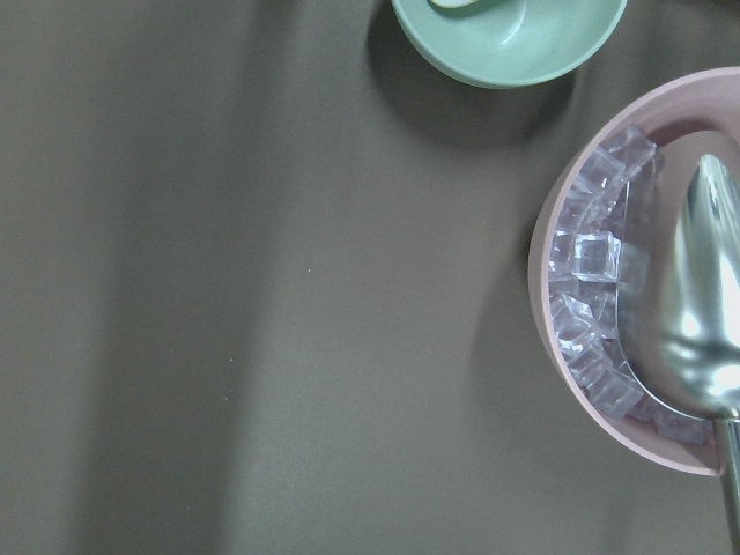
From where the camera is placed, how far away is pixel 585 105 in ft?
1.134

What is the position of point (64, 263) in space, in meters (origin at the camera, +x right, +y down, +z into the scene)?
(-0.191, -0.008, 0.332)

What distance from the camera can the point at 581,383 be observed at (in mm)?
285

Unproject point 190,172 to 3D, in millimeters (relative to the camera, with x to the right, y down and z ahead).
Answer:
(-113, -64, 334)

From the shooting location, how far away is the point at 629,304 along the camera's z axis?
28.3cm

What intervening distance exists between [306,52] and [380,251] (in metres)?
0.133

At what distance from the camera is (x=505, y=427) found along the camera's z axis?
354 mm

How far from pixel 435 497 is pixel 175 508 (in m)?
0.168

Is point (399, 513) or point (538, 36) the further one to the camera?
point (399, 513)

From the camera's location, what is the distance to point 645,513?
1.189ft

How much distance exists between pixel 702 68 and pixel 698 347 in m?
0.201

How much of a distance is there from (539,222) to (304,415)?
18.8cm

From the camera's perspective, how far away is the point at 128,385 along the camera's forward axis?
13.28 inches

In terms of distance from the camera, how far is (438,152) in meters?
0.343

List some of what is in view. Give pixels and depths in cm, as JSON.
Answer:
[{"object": "mint-green bowl", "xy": [509, 52], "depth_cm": 33.4}, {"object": "metal scoop", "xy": [698, 312], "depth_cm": 26.4}]

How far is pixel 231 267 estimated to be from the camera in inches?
13.32
